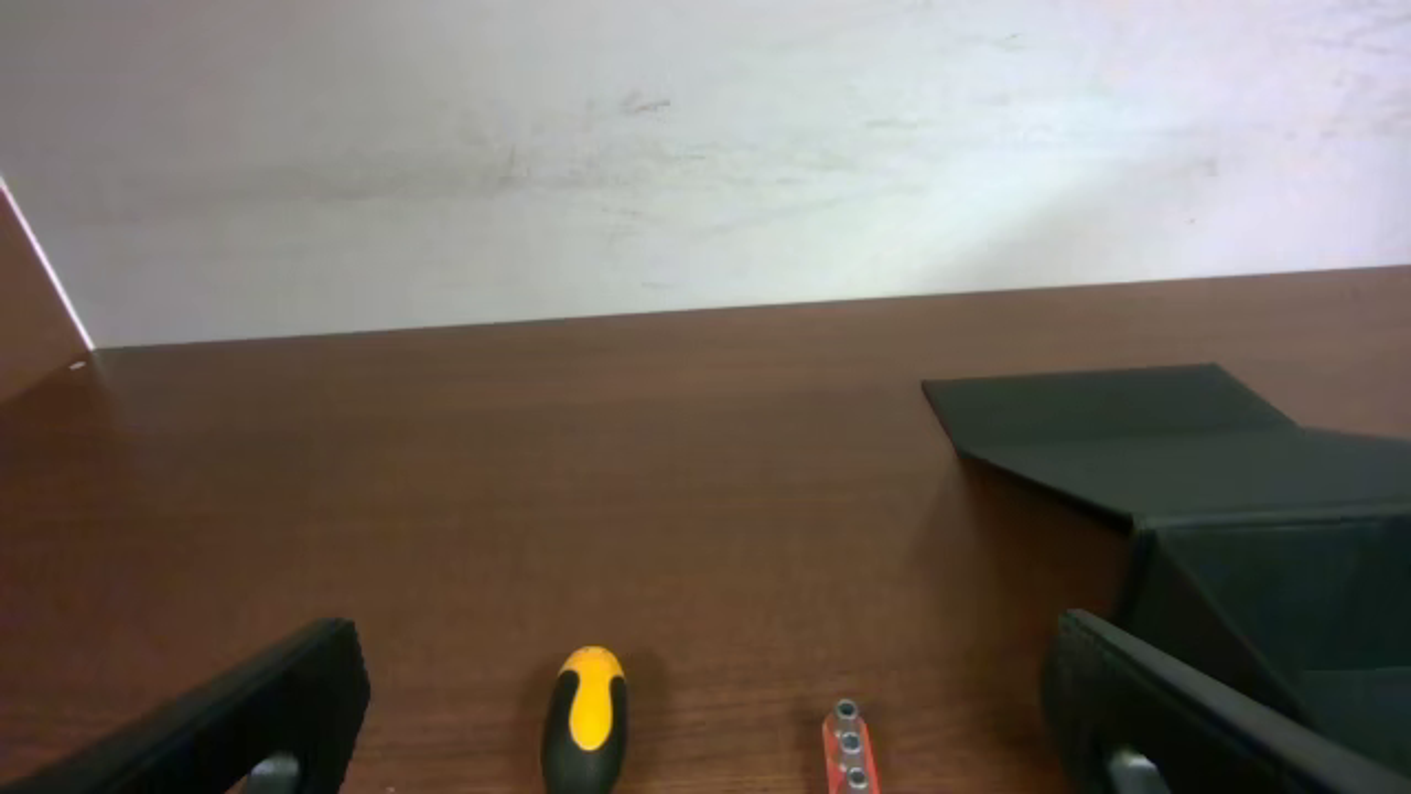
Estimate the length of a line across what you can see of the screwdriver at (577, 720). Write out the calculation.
Actual span ≈ 2.7 cm
Opposite edges: (547, 720), (625, 720)
Span in the image = 625 − 547 = 78 px
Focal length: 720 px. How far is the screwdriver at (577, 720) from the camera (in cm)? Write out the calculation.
Distance from the camera = focal length × actual span ÷ span in the image = 720 × 2.7 ÷ 78 = 24.9 cm
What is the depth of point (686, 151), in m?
0.556
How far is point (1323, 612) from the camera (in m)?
0.257
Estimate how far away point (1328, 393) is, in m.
0.458
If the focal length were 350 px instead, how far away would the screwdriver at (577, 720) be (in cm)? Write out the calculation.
Distance from the camera = focal length × actual span ÷ span in the image = 350 × 2.7 ÷ 78 = 12.1 cm
